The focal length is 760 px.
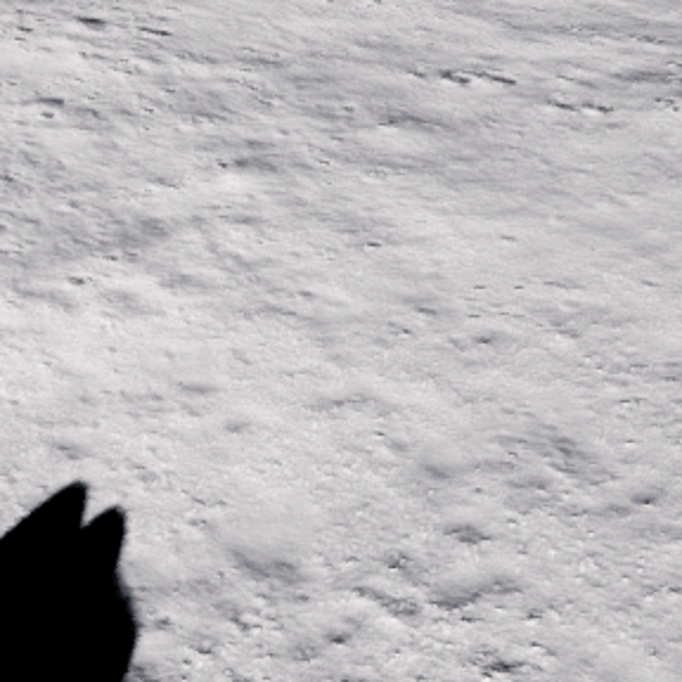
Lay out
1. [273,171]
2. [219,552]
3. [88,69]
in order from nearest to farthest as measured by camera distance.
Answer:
[219,552]
[273,171]
[88,69]

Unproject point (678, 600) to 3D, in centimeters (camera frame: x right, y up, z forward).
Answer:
(373, -283, 770)

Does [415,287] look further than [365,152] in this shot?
No

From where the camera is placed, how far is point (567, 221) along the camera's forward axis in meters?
15.1

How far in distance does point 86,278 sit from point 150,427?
4391 millimetres

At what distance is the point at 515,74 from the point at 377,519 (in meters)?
15.5

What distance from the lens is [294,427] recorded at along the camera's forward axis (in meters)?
11.2

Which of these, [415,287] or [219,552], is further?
[415,287]

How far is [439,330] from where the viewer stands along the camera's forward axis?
41.7 ft

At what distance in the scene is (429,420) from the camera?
11.0m

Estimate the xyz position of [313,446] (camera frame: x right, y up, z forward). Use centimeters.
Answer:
(-37, -155, 1082)

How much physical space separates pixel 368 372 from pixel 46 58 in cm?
1549

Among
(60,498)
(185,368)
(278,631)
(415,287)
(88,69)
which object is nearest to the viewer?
(278,631)

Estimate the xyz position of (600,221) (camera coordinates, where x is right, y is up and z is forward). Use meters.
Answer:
(5.01, 2.18, 14.98)

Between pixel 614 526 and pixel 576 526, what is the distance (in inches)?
17.8

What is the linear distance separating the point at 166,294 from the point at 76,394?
8.92 feet

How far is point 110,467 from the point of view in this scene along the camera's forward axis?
10912 mm

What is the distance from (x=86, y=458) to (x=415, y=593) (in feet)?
17.7

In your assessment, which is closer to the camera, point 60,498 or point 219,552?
point 219,552

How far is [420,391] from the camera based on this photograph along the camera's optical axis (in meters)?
11.5

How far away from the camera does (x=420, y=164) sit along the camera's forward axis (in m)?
17.4

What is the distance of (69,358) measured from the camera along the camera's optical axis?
1303 centimetres

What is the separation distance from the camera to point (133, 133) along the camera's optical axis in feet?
62.9
